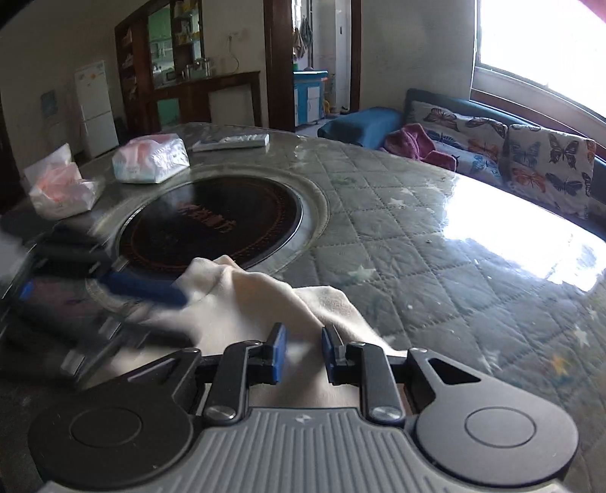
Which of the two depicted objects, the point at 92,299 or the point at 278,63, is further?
the point at 278,63

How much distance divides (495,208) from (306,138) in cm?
39.3

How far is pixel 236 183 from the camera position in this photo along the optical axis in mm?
391

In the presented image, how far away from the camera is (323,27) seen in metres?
3.08

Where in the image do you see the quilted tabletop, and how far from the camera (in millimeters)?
(436,266), 246 millimeters

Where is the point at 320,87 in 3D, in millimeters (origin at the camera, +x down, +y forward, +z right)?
(-2230, 3041, 217)

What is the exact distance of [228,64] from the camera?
85.00 inches

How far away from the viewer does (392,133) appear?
1.36 m

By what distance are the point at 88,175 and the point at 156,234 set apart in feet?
1.45

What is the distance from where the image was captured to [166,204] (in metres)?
0.35

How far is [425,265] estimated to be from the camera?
246 millimetres

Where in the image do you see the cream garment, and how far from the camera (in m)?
[242, 303], 0.175 m

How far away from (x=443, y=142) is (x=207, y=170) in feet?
4.63

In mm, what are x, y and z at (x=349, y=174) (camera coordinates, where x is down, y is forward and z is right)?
(-134, 400, 67)

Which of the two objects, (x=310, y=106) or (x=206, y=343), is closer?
(x=206, y=343)

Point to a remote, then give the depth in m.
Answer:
[231, 140], 0.511 m

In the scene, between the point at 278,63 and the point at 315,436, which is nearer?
the point at 315,436

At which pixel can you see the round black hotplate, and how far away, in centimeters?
(212, 224), 31.1 centimeters

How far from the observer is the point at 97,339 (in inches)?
7.03

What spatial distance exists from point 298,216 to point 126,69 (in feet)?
16.76

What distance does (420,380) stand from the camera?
2.78 inches
